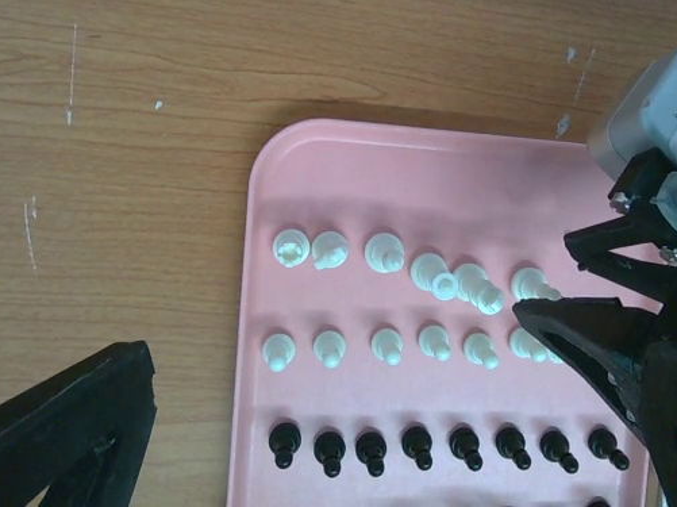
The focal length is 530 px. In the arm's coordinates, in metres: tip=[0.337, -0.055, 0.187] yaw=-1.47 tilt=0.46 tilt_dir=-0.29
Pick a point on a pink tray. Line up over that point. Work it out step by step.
Pink tray: at (493, 202)
Where the gripper would land: (335, 252)
Gap right in the image ≈ 0.083 m
Gap up in the image ≈ 0.024 m
Image right, in the arm's axes = (cos(yaw), sin(yaw)) = (cos(-1.47), sin(-1.47)) = (0.101, -0.995)
Image up, in the arm's axes = (-sin(yaw), cos(yaw)) = (0.995, 0.101)
Move = gap right · image right + gap up · image up = 0.083 · (0.101, -0.995) + 0.024 · (0.995, 0.101) = (0.032, -0.080) m
New position = tip + move = (0.337, -0.055) + (0.032, -0.080) = (0.369, -0.135) m
Distance to move = √(0.032² + (-0.080)²) = 0.086 m
Lined up before the move (within 0.02 m)? 0.086 ≥ 0.02, so no
